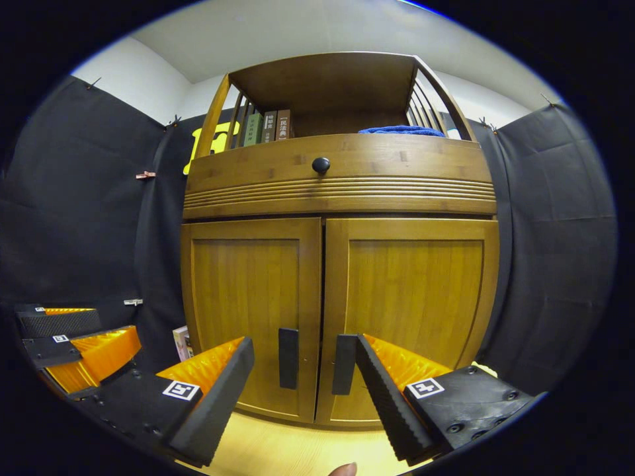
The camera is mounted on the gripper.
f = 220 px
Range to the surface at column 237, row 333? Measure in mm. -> Approximately 320 millimeters.
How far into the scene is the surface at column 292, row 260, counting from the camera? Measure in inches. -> Roughly 12.1 inches from the viewpoint.
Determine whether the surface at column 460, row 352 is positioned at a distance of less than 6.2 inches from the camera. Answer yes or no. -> no
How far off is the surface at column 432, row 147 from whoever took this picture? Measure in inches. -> Its depth is about 11.0 inches.
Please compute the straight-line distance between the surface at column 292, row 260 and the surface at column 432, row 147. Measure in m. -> My estimate is 0.306 meters.
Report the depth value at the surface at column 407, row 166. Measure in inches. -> Around 11.3 inches.
